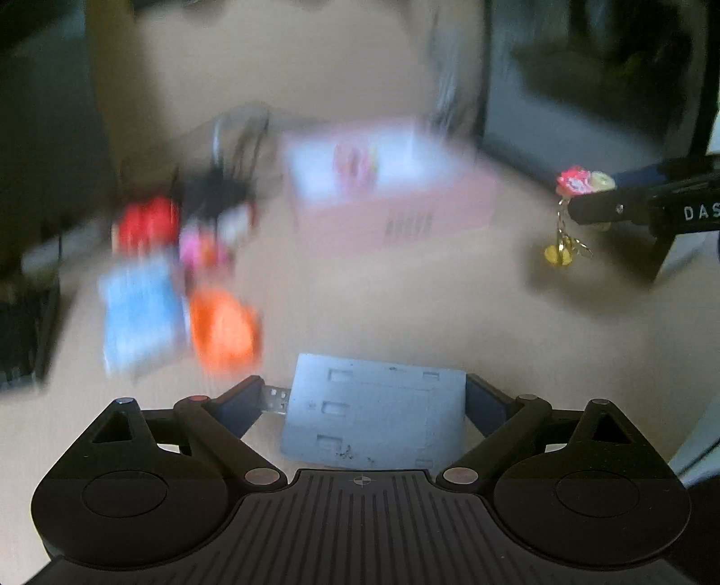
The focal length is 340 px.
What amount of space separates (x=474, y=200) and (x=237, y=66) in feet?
1.17

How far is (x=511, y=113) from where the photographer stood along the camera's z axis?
0.39 meters

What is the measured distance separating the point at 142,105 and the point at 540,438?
0.54 metres

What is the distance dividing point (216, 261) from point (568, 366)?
29.7 centimetres

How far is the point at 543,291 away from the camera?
0.849ft

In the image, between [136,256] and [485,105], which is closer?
[136,256]

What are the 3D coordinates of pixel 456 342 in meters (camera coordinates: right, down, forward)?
(0.064, 0.033, 0.226)

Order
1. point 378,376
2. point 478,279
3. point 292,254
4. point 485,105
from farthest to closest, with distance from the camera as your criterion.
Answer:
1. point 485,105
2. point 292,254
3. point 478,279
4. point 378,376

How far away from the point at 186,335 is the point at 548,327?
0.28 m

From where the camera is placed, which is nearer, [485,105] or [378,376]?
[378,376]

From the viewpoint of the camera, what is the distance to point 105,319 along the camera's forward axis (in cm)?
25.2

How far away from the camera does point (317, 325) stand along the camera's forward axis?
0.794 feet

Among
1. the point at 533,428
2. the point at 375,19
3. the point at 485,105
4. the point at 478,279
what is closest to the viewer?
the point at 533,428

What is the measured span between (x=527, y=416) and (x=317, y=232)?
0.22m

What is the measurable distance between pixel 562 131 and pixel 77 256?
0.65m

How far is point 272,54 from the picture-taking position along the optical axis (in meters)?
0.36

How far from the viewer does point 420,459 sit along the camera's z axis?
4.29 inches

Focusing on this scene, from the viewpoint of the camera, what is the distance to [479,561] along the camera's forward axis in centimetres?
3.7

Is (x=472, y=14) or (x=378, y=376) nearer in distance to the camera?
(x=378, y=376)

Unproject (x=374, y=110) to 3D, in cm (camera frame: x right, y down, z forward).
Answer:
(1.5, -27.9, 45.6)

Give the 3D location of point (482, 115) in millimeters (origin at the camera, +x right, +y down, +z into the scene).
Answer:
(196, -298, 479)

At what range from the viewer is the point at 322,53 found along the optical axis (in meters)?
0.38

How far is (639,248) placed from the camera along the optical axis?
294 millimetres
